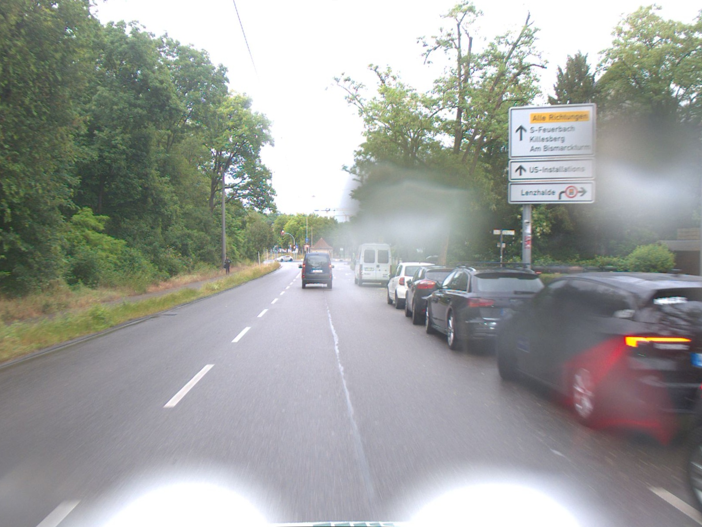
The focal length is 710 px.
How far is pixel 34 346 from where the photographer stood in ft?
41.4

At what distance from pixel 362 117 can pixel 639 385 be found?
92.5 feet

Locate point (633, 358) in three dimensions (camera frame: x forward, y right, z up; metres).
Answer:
(6.17, 2.43, -0.78)

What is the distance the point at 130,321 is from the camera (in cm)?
1815

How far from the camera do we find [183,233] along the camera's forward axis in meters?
61.7

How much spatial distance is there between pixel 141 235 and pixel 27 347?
42189mm

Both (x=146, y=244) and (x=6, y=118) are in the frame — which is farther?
(x=146, y=244)

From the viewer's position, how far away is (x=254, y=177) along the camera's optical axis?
75991mm

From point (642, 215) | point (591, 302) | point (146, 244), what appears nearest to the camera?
point (591, 302)

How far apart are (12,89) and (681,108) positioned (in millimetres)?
31111

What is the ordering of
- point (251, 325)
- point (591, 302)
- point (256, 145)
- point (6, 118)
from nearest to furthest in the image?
1. point (591, 302)
2. point (251, 325)
3. point (6, 118)
4. point (256, 145)

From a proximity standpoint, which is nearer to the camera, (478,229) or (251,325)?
(251,325)

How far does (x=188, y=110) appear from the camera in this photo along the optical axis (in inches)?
1991

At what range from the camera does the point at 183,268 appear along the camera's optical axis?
5412cm

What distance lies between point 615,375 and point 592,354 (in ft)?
1.07

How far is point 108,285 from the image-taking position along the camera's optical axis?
35088 mm

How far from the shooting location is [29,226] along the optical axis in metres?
24.5

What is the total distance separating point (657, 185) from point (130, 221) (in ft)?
116

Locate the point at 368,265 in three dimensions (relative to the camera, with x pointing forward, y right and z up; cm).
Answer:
(4205, 103, -8)

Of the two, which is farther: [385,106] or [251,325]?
[385,106]

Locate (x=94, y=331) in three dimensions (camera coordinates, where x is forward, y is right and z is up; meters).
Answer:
(15.63, -5.70, -1.44)

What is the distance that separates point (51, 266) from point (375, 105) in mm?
16298

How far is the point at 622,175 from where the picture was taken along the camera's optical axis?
3683 centimetres
